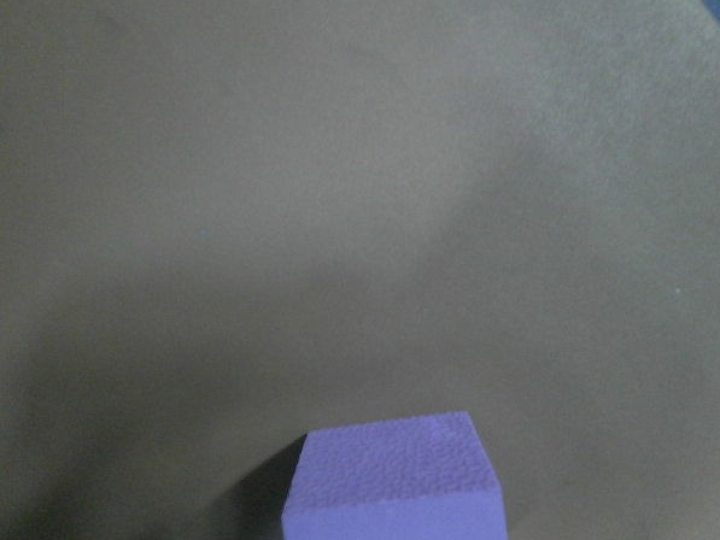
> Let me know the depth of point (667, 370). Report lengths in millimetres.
That's 207 mm.
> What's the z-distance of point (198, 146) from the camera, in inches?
Estimated at 8.0 in.
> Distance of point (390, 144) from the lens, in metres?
About 0.202 m.
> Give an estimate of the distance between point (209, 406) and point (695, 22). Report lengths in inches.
Estimated: 8.9 in.
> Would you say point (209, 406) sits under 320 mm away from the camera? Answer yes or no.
Yes
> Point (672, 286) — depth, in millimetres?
About 203 mm from the camera.
